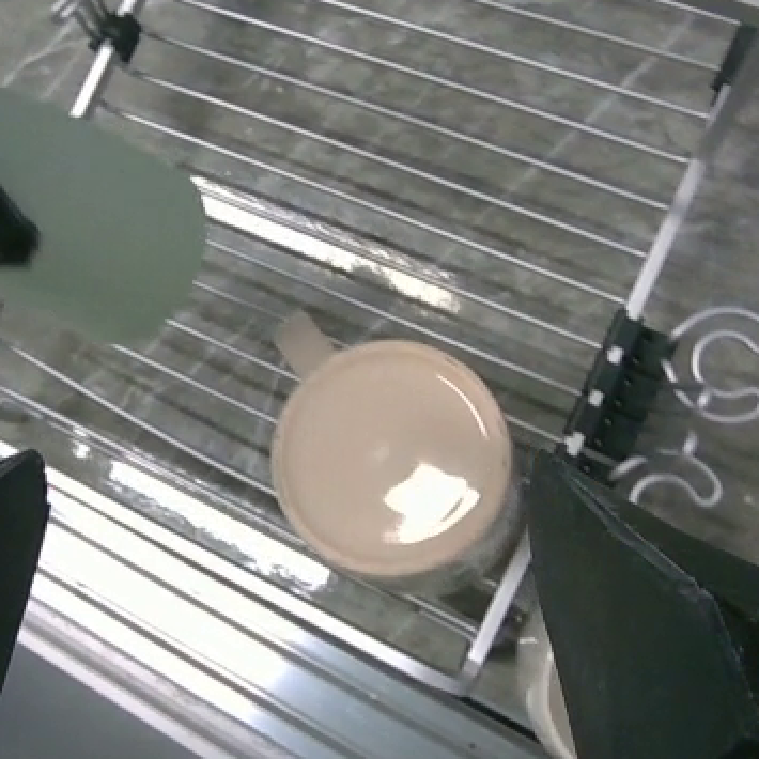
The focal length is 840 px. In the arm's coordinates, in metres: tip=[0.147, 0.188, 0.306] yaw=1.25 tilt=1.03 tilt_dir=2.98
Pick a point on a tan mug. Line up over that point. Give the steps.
Tan mug: pixel (392, 447)
Spot straight below the gripper: (398, 483)
Error right in the image ≈ -0.003 m
Error up in the image ≈ 0.011 m
Image right, in the arm's axes = (cos(yaw), sin(yaw)) = (cos(1.25), sin(1.25)) = (0.315, 0.949)
Image up, in the arm's axes = (-sin(yaw), cos(yaw)) = (-0.949, 0.315)
Move = error right × image right + error up × image up = -0.003 × (0.315, 0.949) + 0.011 × (-0.949, 0.315) = (-0.011, 0.001) m
Target = tip + move = (0.147, 0.188) + (-0.011, 0.001) = (0.136, 0.189) m
Length of the move = √((-0.011)² + 0.001²) = 0.011 m
Lined up before moving (within 0.02 m)? 0.011 < 0.02, so yes
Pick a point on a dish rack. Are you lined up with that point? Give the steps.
Dish rack: pixel (445, 90)
Spot straight below the gripper: (398, 483)
Error right in the image ≈ -0.004 m
Error up in the image ≈ 0.216 m
Image right, in the arm's axes = (cos(yaw), sin(yaw)) = (cos(1.25), sin(1.25)) = (0.315, 0.949)
Image up, in the arm's axes = (-sin(yaw), cos(yaw)) = (-0.949, 0.315)
Move = error right × image right + error up × image up = -0.004 × (0.315, 0.949) + 0.216 × (-0.949, 0.315) = (-0.206, 0.064) m
Target = tip + move = (0.147, 0.188) + (-0.206, 0.064) = (-0.059, 0.252) m
Length of the move = √((-0.206)² + 0.064²) = 0.216 m
Lined up (within 0.02 m)? 0.216 ≥ 0.02, so no
